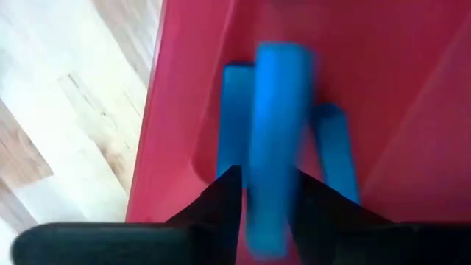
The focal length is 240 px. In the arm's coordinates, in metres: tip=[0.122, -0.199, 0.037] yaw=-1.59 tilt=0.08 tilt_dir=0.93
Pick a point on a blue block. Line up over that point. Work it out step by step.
Blue block: at (274, 140)
Going straight down, the gripper lands at: (259, 176)
Offset right in the image ~ 0.004 m
Offset up in the image ~ 0.025 m
Image right, in the arm's axes = (cos(yaw), sin(yaw)) = (cos(-1.59), sin(-1.59)) = (-0.019, -1.000)
Image up, in the arm's axes = (-sin(yaw), cos(yaw)) = (1.000, -0.019)
Move = offset right * image right + offset up * image up = 0.004 * (-0.019, -1.000) + 0.025 * (1.000, -0.019) = (0.025, -0.004) m
Goal = tip + move = (0.122, -0.199) + (0.025, -0.004) = (0.147, -0.203) m
Distance to move = sqrt(0.025**2 + (-0.004)**2) = 0.025 m
Already lined up (within 0.02 m)? 0.025 >= 0.02, so no
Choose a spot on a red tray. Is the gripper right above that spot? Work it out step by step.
Red tray: at (412, 66)
Going straight down, the gripper lands at: (259, 176)
Offset right in the image ~ 0.078 m
Offset up in the image ~ 0.049 m
Image right, in the arm's axes = (cos(yaw), sin(yaw)) = (cos(-1.59), sin(-1.59)) = (-0.019, -1.000)
Image up, in the arm's axes = (-sin(yaw), cos(yaw)) = (1.000, -0.019)
Move = offset right * image right + offset up * image up = 0.078 * (-0.019, -1.000) + 0.049 * (1.000, -0.019) = (0.048, -0.079) m
Goal = tip + move = (0.122, -0.199) + (0.048, -0.079) = (0.170, -0.278) m
Distance to move = sqrt(0.048**2 + (-0.079)**2) = 0.092 m
Lined up (within 0.02 m)? 0.092 >= 0.02, so no
